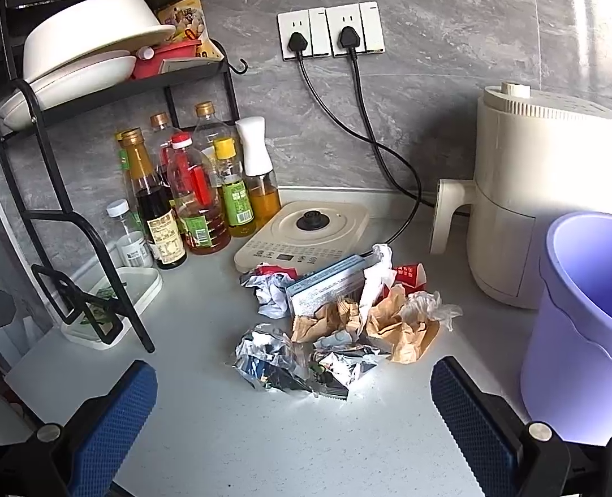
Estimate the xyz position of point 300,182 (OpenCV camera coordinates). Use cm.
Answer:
(-1.1, -13.0, 67.8)

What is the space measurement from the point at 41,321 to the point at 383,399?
0.624m

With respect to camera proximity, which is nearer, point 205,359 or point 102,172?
point 205,359

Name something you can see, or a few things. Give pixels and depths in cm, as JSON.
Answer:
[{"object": "foil wad", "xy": [276, 363], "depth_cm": 34.4}]

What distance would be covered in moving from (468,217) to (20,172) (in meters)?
0.741

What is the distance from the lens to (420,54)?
18.54 inches

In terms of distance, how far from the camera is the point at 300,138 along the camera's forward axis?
0.628 m

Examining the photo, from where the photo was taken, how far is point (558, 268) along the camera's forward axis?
200 mm

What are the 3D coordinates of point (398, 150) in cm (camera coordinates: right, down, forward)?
(16.2, -17.1, 57.6)

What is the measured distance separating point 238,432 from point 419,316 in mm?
245

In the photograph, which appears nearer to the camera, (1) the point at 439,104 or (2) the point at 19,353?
(1) the point at 439,104

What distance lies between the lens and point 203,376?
0.371 m

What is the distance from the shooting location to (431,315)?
38.9 cm

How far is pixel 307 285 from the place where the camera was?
1.291 feet

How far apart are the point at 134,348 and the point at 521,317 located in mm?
514

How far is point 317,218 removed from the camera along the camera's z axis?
0.584m

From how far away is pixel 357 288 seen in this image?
430 millimetres

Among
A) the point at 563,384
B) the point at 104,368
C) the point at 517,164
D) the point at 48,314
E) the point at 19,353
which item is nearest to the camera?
the point at 563,384
